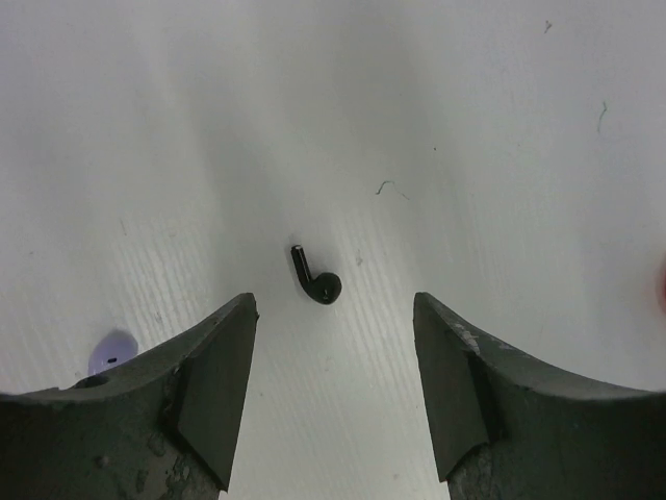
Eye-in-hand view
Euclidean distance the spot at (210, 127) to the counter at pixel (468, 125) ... 128 mm
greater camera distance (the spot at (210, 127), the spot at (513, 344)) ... the spot at (513, 344)
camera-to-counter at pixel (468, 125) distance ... 210 mm
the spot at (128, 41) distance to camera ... 173 mm
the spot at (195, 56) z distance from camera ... 179 mm
